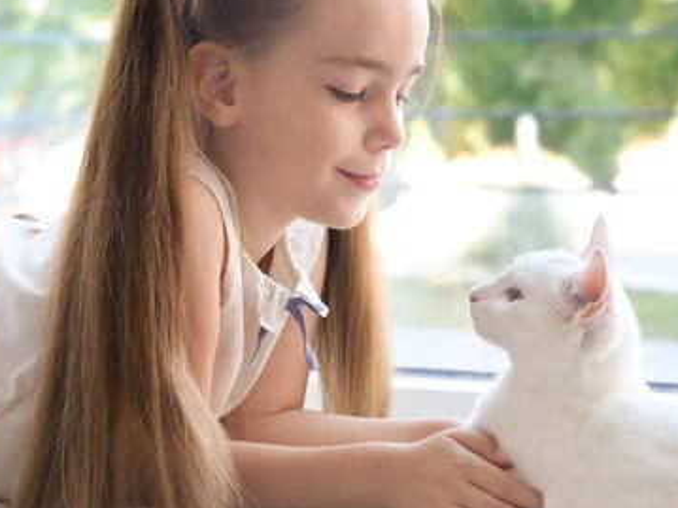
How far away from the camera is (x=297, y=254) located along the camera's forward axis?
1.22 meters

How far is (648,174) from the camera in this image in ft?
5.65

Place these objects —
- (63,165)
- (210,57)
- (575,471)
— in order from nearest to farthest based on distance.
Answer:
(575,471)
(210,57)
(63,165)

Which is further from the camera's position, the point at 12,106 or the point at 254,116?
the point at 12,106

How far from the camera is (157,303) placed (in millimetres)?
933

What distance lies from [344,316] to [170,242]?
34cm

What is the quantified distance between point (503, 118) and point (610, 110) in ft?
0.54

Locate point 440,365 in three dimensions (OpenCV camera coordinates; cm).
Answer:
(14, 15, 154)

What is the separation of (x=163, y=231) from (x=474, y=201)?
0.90 metres

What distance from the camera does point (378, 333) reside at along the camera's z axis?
125 centimetres

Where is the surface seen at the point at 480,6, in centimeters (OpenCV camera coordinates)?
(22, -39, 175)

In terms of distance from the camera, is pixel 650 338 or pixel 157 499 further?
pixel 650 338

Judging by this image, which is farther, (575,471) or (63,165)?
(63,165)

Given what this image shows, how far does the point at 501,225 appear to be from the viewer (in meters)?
1.75

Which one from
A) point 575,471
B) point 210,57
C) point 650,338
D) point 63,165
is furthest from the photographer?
point 63,165

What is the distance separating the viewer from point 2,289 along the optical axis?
1049 mm

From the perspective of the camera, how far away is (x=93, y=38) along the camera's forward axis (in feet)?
6.50

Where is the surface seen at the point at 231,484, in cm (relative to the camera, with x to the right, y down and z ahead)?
(-9, 19, 93)

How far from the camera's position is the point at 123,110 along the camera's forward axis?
3.22ft

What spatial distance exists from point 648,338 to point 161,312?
2.19ft

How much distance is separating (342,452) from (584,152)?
93 cm

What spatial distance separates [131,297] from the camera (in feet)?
3.04

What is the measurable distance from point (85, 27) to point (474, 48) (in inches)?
27.7
